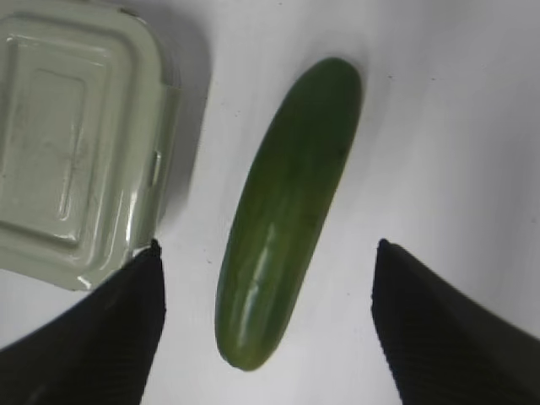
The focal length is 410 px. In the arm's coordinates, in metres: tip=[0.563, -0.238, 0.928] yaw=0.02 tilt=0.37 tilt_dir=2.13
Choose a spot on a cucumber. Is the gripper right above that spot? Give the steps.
Cucumber: pixel (291, 211)
Where the gripper would land: (301, 213)
Gap right in the picture: about -0.006 m
Gap up in the picture: about 0.001 m
Picture right, in the arm's axes = (cos(yaw), sin(yaw)) = (cos(0.02), sin(0.02)) = (1.000, 0.020)
Picture up, in the arm's axes = (-sin(yaw), cos(yaw)) = (-0.020, 1.000)
Move = gap right * picture right + gap up * picture up = -0.006 * (1.000, 0.020) + 0.001 * (-0.020, 1.000) = (-0.006, 0.001) m
Target = tip + move = (0.563, -0.238) + (-0.006, 0.001) = (0.557, -0.237) m
Length of the move = sqrt((-0.006)^2 + 0.001^2) = 0.006 m
Lined up (within 0.02 m)? 0.006 < 0.02, so yes
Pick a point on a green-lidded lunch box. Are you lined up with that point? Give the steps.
Green-lidded lunch box: pixel (81, 143)
Where the gripper would land: (301, 213)
Gap right in the picture: about -0.115 m
Gap up in the picture: about 0.037 m
Picture right, in the arm's axes = (cos(yaw), sin(yaw)) = (cos(0.02), sin(0.02)) = (1.000, 0.020)
Picture up, in the arm's axes = (-sin(yaw), cos(yaw)) = (-0.020, 1.000)
Move = gap right * picture right + gap up * picture up = -0.115 * (1.000, 0.020) + 0.037 * (-0.020, 1.000) = (-0.116, 0.035) m
Target = tip + move = (0.563, -0.238) + (-0.116, 0.035) = (0.447, -0.203) m
Length of the move = sqrt((-0.116)^2 + 0.035^2) = 0.121 m
Lined up (within 0.02 m)? 0.121 >= 0.02, so no
